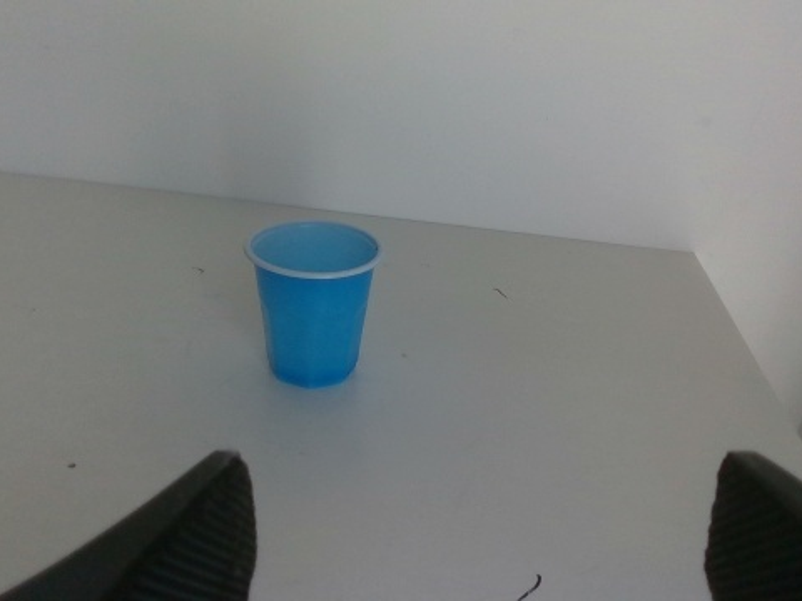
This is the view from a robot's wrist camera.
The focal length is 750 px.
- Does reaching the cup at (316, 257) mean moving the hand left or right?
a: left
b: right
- a
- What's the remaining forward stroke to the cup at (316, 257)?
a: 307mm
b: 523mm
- a
